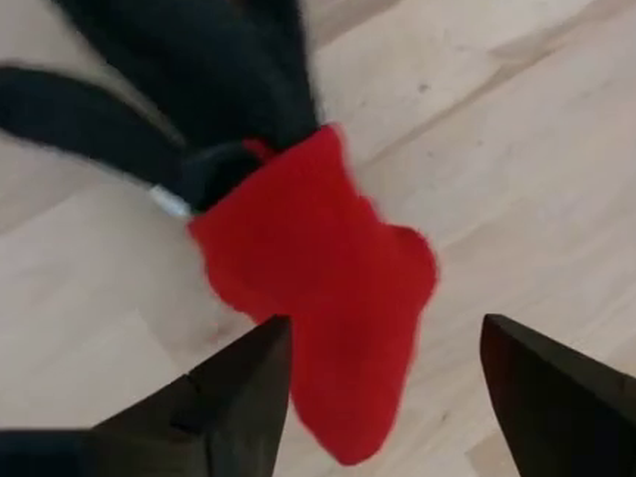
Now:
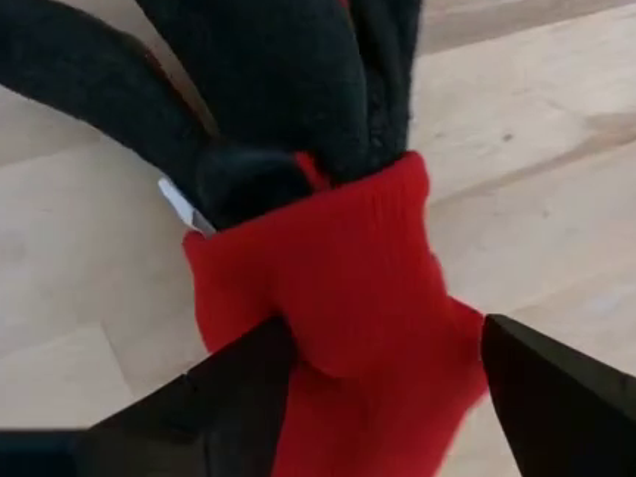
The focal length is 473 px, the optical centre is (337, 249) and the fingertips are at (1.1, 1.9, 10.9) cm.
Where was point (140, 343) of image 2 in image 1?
[170, 320]
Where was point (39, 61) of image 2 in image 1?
[42, 115]
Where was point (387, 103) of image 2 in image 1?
[297, 94]
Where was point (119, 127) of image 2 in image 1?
[111, 155]
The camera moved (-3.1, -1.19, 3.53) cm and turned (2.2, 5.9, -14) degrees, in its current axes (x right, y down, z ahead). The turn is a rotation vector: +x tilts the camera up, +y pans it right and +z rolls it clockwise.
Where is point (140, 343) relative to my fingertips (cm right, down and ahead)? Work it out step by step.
In image 1: (170, 320)
Lens distortion: small
Without the rotation = (170, 320) rotated by (-2.2, -5.9, 14) degrees = (97, 291)
Shift in y = 291 - 343 = -52 px
Pixels from centre = 291 - 249 = 42 px
Depth = (focal length * move down - pixels from centre * move ahead) / shift = (473 * (-1.19) - 42 * 3.53) / (-52) = (-562.87 - 148.26) / (-52) = -711.13 / (-52) = 13.7 cm
Right of the camera = (x - centre x) * depth / focal length = (140 - 337) * 13.7 / 473 = -5.7 cm
Down from the camera = (y - centre y) * depth / focal length = (343 - 249) * 13.7 / 473 = 2.7 cm
From the fingertips = (right, down, depth) - fingertips = (-5.7, 2.7, 13.7) - (1.1, 1.9, 10.9) = (-6.8, 0.8, 2.8) cm
Would closing now pinch that exact spot? no
